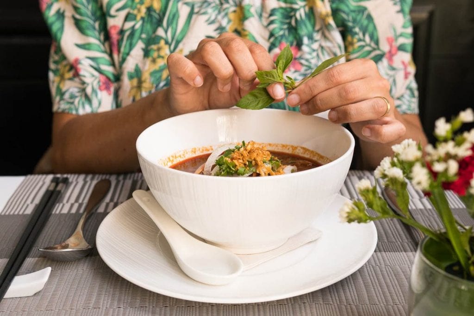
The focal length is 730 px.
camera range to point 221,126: 762 millimeters
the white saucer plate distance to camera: 590 millimeters
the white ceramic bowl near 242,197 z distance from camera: 576 millimeters
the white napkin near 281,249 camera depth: 632 millimeters
